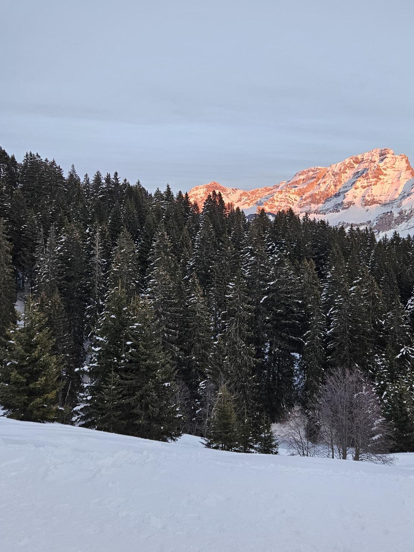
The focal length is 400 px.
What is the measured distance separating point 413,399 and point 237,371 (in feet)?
49.0

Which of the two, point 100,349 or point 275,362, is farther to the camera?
point 275,362

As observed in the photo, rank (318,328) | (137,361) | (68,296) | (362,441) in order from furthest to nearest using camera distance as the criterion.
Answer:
(68,296), (318,328), (362,441), (137,361)

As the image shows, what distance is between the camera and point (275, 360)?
4572 centimetres

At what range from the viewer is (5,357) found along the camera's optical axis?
68.7ft

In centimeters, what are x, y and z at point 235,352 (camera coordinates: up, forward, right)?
(-736, 3962, 282)

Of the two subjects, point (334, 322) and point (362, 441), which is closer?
point (362, 441)

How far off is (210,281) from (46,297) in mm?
23108

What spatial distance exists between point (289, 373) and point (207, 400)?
14.4m

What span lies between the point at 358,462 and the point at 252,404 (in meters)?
23.1

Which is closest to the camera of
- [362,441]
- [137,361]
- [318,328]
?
[137,361]

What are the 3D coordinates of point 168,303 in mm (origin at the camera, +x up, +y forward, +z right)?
(-2589, 38379, -3713)

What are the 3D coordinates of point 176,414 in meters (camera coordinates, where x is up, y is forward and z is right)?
(-7.95, 23.94, -1.75)

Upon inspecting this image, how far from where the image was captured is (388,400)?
113 feet

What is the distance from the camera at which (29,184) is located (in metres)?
74.4

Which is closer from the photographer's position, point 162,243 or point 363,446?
point 363,446

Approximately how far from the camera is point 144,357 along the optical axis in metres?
22.9

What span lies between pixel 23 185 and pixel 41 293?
44.0 meters

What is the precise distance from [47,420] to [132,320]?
265 inches

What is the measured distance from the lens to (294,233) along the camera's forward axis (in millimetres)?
73602

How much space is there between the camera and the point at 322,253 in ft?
239

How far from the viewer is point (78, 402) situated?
2635 centimetres

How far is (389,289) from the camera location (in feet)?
198
